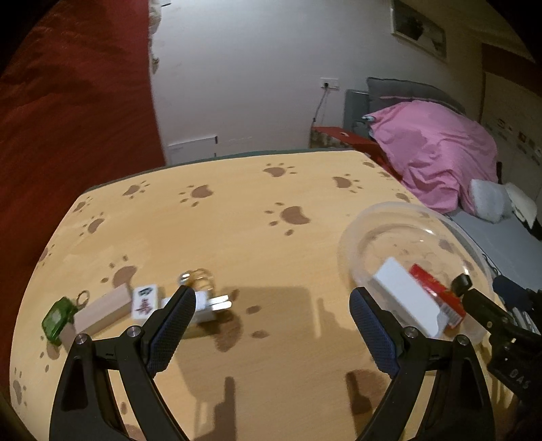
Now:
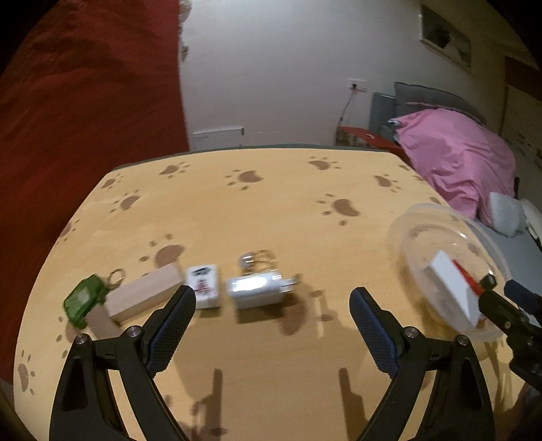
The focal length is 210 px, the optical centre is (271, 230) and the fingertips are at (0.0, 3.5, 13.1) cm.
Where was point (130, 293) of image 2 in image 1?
[94, 312]
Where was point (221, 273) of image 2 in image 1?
[164, 292]
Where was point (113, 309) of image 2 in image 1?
[80, 327]
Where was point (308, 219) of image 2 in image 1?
[253, 232]
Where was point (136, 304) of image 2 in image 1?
[97, 321]
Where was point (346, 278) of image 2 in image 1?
[285, 293]
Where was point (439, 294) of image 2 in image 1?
[388, 305]
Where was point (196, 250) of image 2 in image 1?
[146, 270]
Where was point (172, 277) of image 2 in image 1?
[124, 296]
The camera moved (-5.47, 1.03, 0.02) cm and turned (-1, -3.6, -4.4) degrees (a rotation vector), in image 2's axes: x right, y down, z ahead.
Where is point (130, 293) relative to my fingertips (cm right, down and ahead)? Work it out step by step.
Match in image 1: (94, 312)
Lens distortion: too large to triangulate
Depth: about 16.6 cm
Right of the camera: about -14.0 cm
Down from the camera: about 6.2 cm
From the fingertips = (right, down, depth) - fingertips = (-14.0, 6.2, 16.6) - (0.0, 3.5, 13.1) = (-14.0, 2.7, 3.5) cm
Between the fingers? no
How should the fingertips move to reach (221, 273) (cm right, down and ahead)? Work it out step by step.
Match in image 1: (164, 292)
Lens distortion: too large to triangulate
Depth: about 20.8 cm
Right of the camera: about -5.2 cm
Down from the camera: about 4.4 cm
From the fingertips = (right, down, depth) - fingertips = (-5.2, 4.4, 20.8) - (0.0, 3.5, 13.1) = (-5.2, 0.9, 7.7) cm
Between the fingers? no
